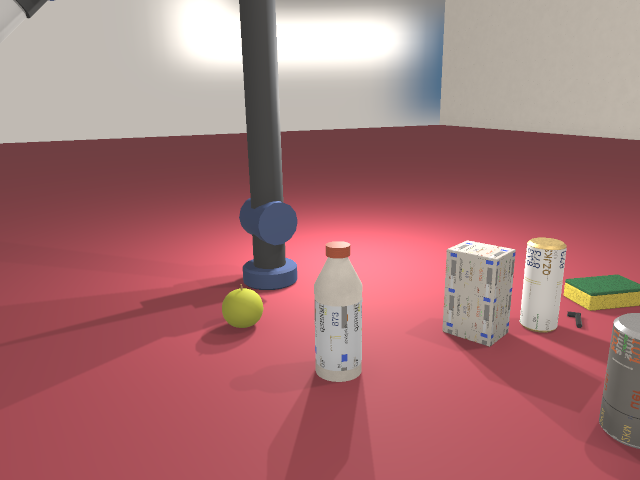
ok so the sponge at (603, 292) and the bottle at (338, 316), which one is further away from the camera in this shot -> The sponge
Estimate, in the real 3D scene, the distance from point (611, 292) to the bottle at (338, 316). -> 50 cm
Please report the distance between the lens and point (247, 320). -> 78 cm
How far away does point (492, 323) sit from the point where this was shot? -> 72 cm
i need the depth for point (618, 342) -> 51 cm
